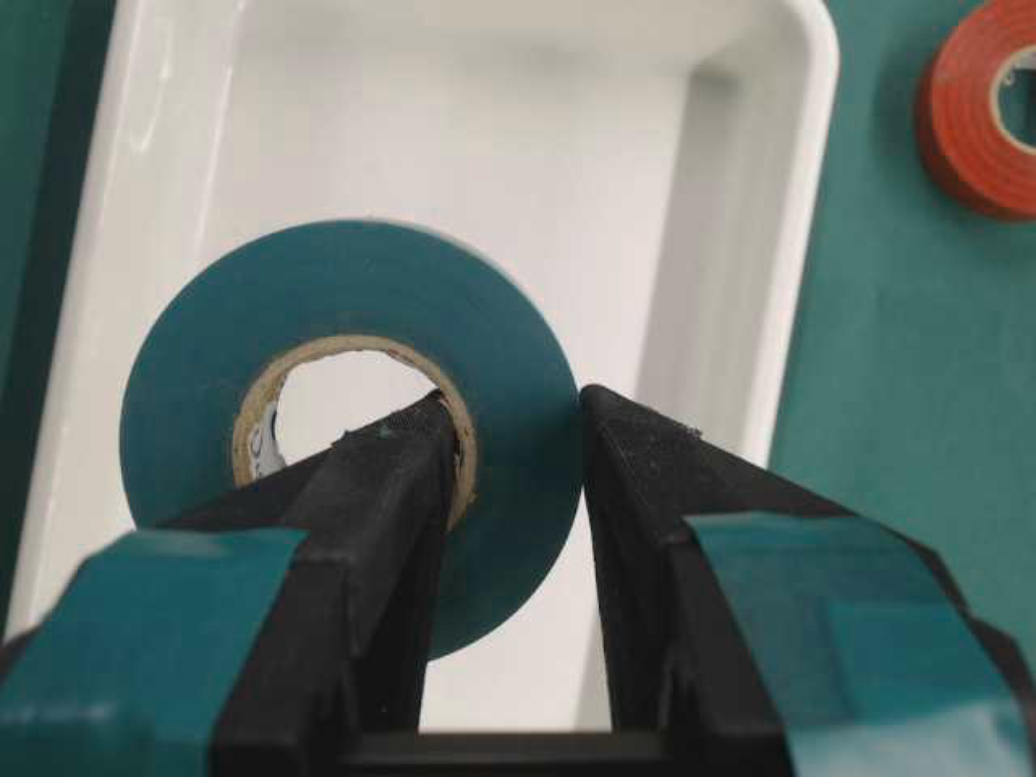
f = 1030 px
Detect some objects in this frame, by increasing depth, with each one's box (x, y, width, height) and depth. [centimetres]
red tape roll: [916, 0, 120, 220], 33.7 cm
white plastic tray: [8, 0, 829, 728], 35.9 cm

